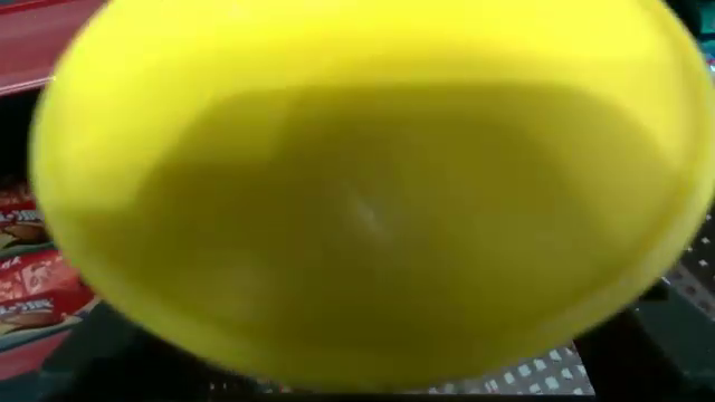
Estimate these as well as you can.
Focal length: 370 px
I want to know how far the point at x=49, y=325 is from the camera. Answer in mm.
The point at x=49, y=325 is at a depth of 455 millimeters.
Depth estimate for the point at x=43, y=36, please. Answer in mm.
From the lens, the point at x=43, y=36 is about 203 millimeters away.
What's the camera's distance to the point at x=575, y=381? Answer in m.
The camera is separated from the point at x=575, y=381 by 0.224 meters.
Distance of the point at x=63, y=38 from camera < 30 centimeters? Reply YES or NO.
YES
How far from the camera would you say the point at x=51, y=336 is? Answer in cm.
The distance between the lens and the point at x=51, y=336 is 45.4 centimeters.
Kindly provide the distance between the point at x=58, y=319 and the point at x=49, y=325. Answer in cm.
The point at x=58, y=319 and the point at x=49, y=325 sit about 2.0 centimeters from each other.
